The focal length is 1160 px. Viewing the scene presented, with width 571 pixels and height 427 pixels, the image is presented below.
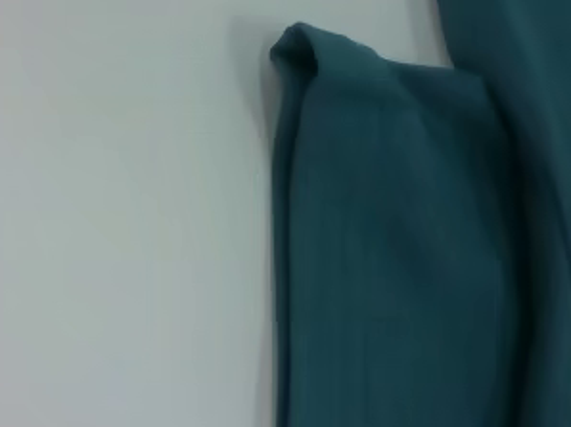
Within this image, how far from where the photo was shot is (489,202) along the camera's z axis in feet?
0.973

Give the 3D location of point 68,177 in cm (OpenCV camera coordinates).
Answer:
(-4.6, -0.8, 24.3)

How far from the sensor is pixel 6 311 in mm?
221

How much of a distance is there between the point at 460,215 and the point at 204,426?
9.3 centimetres

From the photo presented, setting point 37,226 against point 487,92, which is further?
point 487,92

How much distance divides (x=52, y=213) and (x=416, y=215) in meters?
0.091

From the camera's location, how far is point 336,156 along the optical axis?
27.5 centimetres

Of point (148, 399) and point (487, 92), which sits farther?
point (487, 92)

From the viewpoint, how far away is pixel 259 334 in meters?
0.247

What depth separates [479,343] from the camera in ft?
0.900

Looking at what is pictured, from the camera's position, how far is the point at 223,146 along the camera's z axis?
269mm

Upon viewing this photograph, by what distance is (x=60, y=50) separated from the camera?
0.850ft

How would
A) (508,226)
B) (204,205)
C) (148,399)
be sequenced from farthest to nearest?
(508,226) → (204,205) → (148,399)

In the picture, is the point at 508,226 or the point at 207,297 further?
the point at 508,226

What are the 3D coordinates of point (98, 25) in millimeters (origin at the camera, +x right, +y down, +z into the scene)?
(-43, -43, 268)

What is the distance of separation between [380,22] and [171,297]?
0.377ft

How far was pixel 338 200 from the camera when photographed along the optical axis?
0.892 feet

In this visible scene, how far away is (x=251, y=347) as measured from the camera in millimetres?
245

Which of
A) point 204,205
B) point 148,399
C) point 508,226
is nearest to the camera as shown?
point 148,399

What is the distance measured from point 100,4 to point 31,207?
0.199ft

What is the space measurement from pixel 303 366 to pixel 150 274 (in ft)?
0.125

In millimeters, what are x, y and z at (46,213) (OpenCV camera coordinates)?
(-49, 0, 236)
